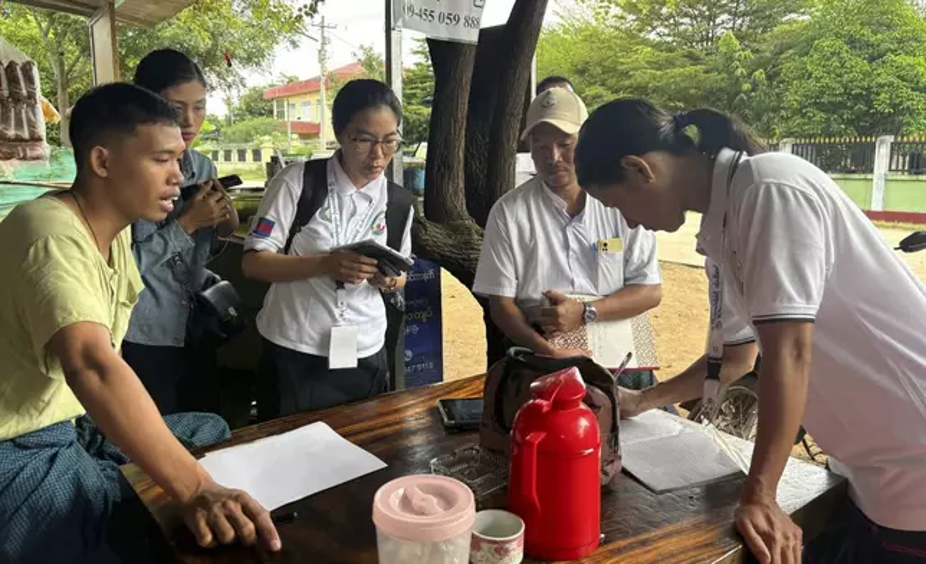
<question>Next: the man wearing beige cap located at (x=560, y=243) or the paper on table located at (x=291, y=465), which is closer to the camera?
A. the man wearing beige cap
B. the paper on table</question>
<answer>B.</answer>
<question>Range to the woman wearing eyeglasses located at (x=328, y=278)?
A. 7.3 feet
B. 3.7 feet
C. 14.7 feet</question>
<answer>A.</answer>
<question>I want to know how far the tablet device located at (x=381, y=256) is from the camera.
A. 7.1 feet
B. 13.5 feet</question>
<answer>A.</answer>
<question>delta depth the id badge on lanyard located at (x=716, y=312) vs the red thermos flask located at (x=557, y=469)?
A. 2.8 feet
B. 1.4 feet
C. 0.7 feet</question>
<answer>B.</answer>
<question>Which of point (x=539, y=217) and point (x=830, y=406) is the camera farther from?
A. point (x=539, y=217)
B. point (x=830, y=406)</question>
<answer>A.</answer>
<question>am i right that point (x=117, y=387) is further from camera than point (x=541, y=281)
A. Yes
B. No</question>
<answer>B.</answer>
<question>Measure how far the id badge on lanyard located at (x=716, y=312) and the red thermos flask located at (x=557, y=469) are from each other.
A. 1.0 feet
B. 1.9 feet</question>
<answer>B.</answer>
